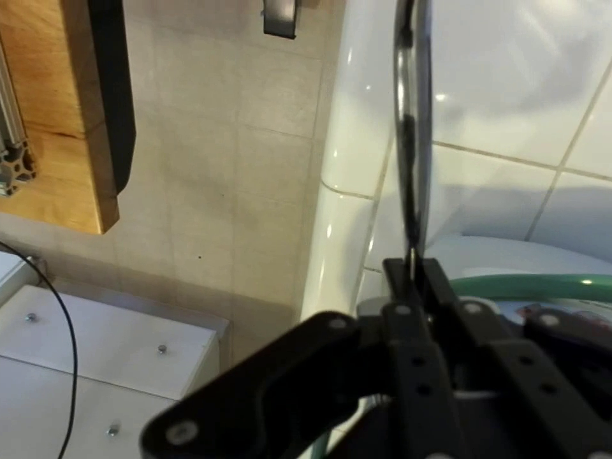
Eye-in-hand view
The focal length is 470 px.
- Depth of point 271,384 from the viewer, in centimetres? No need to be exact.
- 10cm
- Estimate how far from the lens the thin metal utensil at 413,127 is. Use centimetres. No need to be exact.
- 15cm
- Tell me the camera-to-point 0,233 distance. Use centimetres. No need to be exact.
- 193cm
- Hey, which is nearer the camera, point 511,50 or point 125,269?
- point 511,50
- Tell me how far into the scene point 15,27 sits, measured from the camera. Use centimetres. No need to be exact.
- 34cm
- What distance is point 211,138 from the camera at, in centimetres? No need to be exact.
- 143cm
